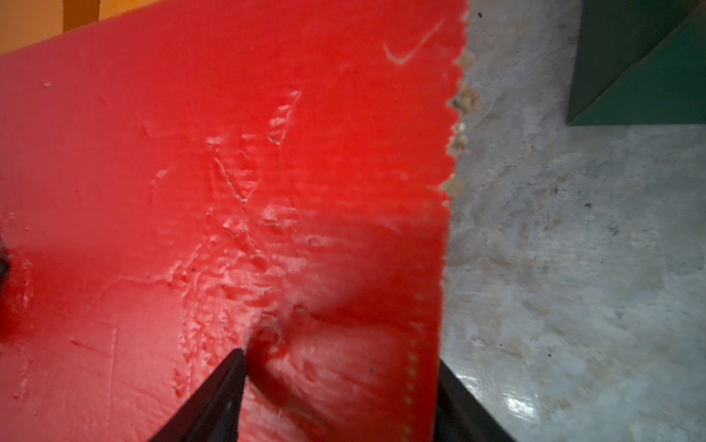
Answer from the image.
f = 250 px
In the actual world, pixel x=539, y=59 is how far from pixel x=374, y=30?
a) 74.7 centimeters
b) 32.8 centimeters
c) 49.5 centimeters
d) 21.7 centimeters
d
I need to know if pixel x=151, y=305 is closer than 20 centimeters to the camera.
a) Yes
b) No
a
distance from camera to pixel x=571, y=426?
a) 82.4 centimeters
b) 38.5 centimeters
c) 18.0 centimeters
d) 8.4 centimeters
c
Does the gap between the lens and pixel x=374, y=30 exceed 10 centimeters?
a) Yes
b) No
b
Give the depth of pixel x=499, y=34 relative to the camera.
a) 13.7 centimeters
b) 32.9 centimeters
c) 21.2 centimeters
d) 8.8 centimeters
c
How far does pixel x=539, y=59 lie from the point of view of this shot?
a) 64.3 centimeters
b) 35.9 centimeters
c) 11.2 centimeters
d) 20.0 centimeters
d
